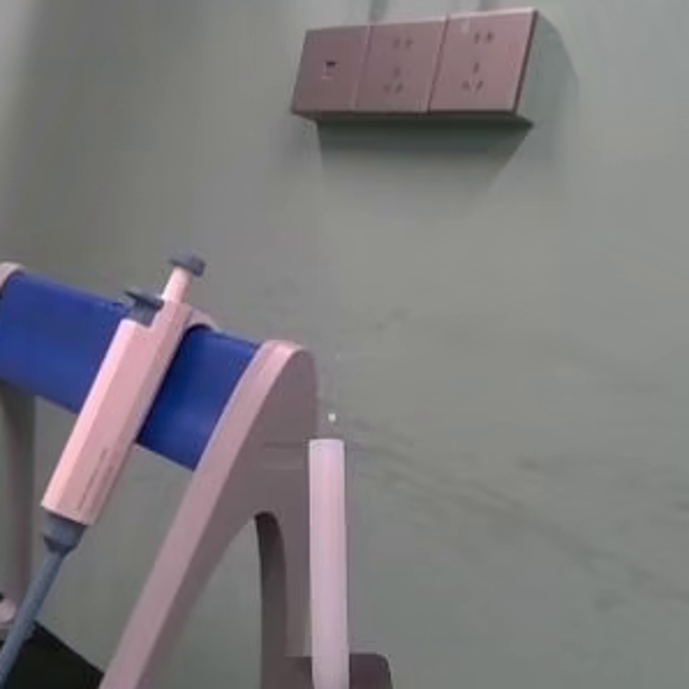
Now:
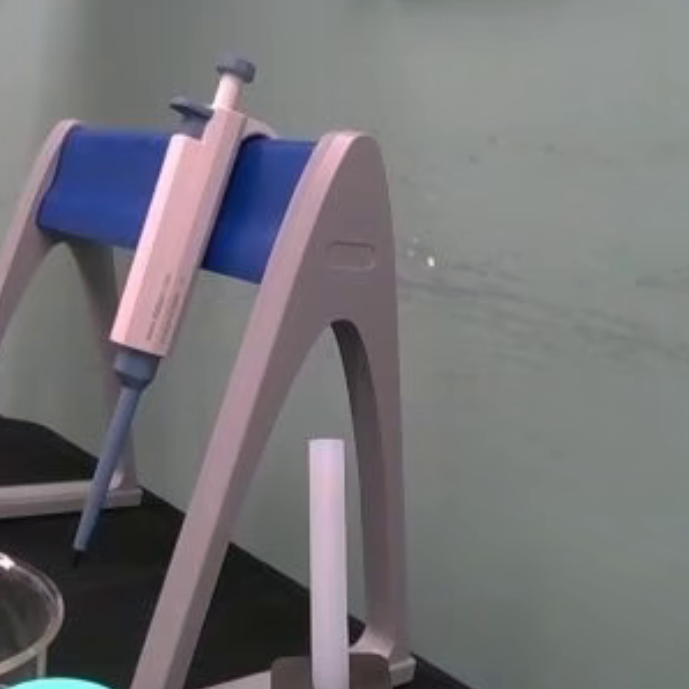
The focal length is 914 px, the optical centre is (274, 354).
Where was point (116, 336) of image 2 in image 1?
[49, 502]
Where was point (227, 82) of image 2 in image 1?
[178, 275]
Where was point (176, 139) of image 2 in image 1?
[126, 324]
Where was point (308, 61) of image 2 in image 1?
[233, 209]
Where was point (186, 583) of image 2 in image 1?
out of view
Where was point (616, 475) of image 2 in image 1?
[487, 641]
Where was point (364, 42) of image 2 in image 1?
[288, 202]
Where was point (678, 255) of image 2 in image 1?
[557, 445]
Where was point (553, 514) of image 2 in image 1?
[427, 673]
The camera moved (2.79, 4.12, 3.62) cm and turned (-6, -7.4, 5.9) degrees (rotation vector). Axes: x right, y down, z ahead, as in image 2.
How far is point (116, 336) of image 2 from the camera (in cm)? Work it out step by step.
Match in image 1: (49, 502)
Lens distortion: small
Without the rotation = (49, 502) rotated by (6, 7.4, -5.9) degrees = (184, 418)
Disparity in y = 418 − 336 = 82 px
Pixels from centre = 418 − 354 = 64 px
Depth = (focal length × move down − pixels from centre × move ahead) ÷ disparity = (914 × 4.12 − 64 × 3.62) ÷ 82 = (3765.68 − 231.68) ÷ 82 = 3534 ÷ 82 = 43.1 cm
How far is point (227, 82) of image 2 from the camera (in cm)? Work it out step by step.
Match in image 1: (178, 275)
Lens distortion: small
Without the rotation = (178, 275) rotated by (6, 7.4, -5.9) degrees = (283, 182)
Disparity in y = 182 − 82 = 100 px
Pixels from centre = 182 − 354 = -172 px
Depth = (focal length × move down − pixels from centre × move ahead) ÷ disparity = (914 × 4.12 − (-172) × 3.62) ÷ 100 = (3765.68 − (-622.64)) ÷ 100 = 4388.32 ÷ 100 = 43.9 cm
